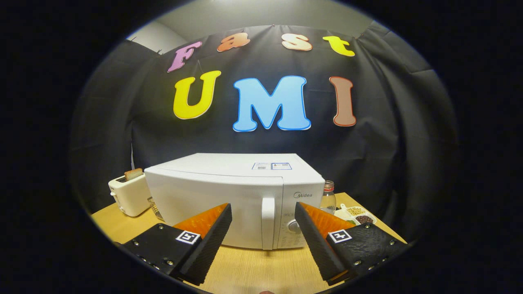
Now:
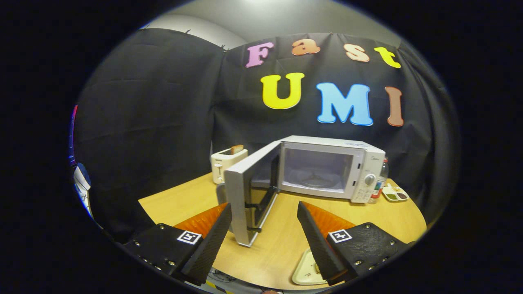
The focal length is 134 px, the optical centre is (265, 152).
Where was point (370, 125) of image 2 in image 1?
[307, 129]
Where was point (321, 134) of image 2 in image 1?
[238, 148]
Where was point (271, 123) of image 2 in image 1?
[183, 137]
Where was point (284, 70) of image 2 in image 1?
[201, 70]
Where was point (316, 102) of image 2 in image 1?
[233, 105]
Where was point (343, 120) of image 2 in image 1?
[267, 125]
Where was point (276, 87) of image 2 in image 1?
[188, 92]
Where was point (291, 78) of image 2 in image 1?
[205, 78]
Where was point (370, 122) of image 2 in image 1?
[307, 125]
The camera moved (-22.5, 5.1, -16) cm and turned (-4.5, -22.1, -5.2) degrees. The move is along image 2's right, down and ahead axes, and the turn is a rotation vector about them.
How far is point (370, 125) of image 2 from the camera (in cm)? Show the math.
Same point in image 1: (307, 129)
Lens distortion: too large to triangulate
Depth by eye ≈ 58.8 cm
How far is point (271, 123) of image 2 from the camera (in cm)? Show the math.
Same point in image 1: (183, 137)
Lens distortion: too large to triangulate
Depth by eye ≈ 89.1 cm
